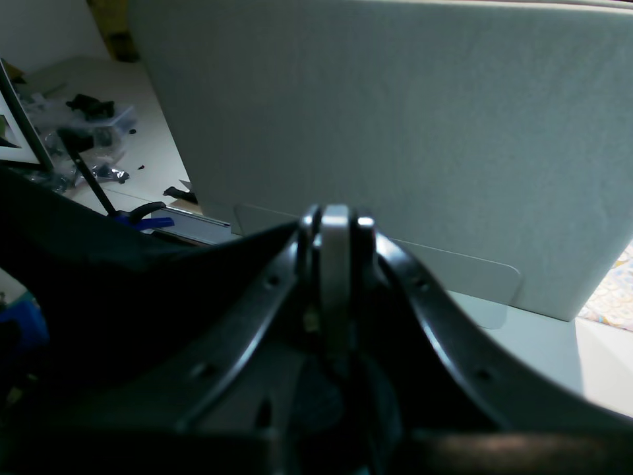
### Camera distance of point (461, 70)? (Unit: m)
0.390

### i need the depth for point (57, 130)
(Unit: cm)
112.4

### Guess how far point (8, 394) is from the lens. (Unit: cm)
58.7

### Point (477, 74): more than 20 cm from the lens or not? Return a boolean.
True

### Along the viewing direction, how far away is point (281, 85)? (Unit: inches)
19.9

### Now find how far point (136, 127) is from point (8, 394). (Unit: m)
0.825

